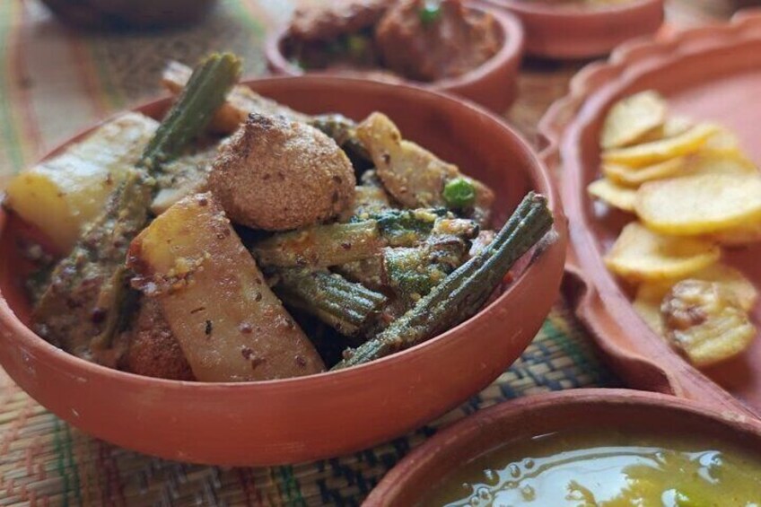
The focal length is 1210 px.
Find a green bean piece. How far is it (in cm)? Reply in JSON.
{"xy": [460, 285], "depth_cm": 30.4}
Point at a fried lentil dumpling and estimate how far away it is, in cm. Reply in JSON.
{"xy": [281, 175], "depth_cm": 31.0}
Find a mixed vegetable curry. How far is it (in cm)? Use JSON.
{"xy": [256, 238], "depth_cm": 32.2}
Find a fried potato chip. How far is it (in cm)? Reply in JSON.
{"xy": [658, 255], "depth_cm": 36.5}
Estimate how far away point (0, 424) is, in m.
0.34
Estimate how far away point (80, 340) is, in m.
0.32
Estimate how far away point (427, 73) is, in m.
0.48
